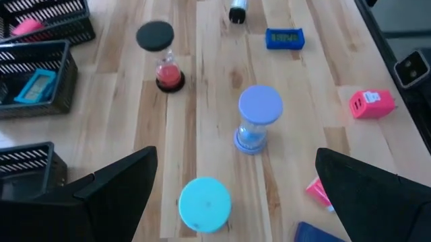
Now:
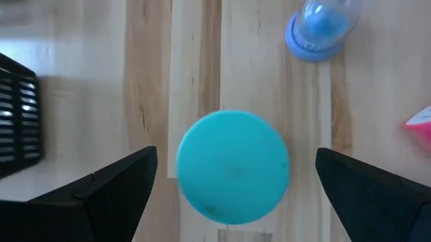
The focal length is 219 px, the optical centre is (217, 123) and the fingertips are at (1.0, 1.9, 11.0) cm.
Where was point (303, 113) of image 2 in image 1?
[248, 185]
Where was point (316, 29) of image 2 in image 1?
[248, 138]
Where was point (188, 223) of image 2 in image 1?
out of view
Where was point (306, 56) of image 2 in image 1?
[247, 151]
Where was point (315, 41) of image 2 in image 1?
[248, 143]
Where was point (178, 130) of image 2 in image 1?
[168, 199]
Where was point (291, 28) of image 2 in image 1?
[236, 136]
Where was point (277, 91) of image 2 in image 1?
[232, 172]
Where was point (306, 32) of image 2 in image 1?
[243, 139]
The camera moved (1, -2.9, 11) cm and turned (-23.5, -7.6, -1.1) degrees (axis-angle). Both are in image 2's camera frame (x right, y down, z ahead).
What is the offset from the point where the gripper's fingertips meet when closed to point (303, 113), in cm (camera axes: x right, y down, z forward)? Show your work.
In image 1: (248, 185)
Lens distortion: small
With the camera's turn undone = (248, 185) rotated by (23.5, 7.6, 1.1) degrees = (277, 95)
Parallax in x = 277 - 303 = -26 px
Pixels from centre = 277 - 217 = 60 px
Depth = (focal length * move right - pixels from centre * move ahead) / parallax = (219 * 1 - 60 * 11) / (-26) = (219 - 660) / (-26) = -441 / (-26) = 17.0 cm
Right of the camera = (x - centre x) * depth / focal length = (303 - 217) * 17.0 / 219 = 6.7 cm
Down from the camera = (y - centre y) * depth / focal length = (113 - 123) * 17.0 / 219 = -0.8 cm
From the fingertips = (right, down, depth) - fingertips = (6.7, -0.8, 17.0) - (1.0, 1.9, 11.0) = (5.7, -2.7, 6.0) cm
Between the fingers? no
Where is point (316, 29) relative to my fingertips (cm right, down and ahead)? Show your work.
In image 1: (248, 138)
Lens distortion: small
With the camera's turn undone = (248, 138) rotated by (23.5, 7.6, 1.1) degrees = (282, 45)
Parallax in x = 282 - 316 = -34 px
Pixels from centre = 282 - 217 = 65 px
Depth = (focal length * move right - pixels from centre * move ahead) / parallax = (219 * 1 - 65 * 11) / (-34) = (219 - 715) / (-34) = -496 / (-34) = 14.6 cm
Right of the camera = (x - centre x) * depth / focal length = (316 - 217) * 14.6 / 219 = 6.6 cm
Down from the camera = (y - centre y) * depth / focal length = (29 - 123) * 14.6 / 219 = -6.3 cm
From the fingertips = (right, down, depth) - fingertips = (6.6, -6.3, 14.6) - (1.0, 1.9, 11.0) = (5.6, -8.2, 3.6) cm
Between the fingers? no
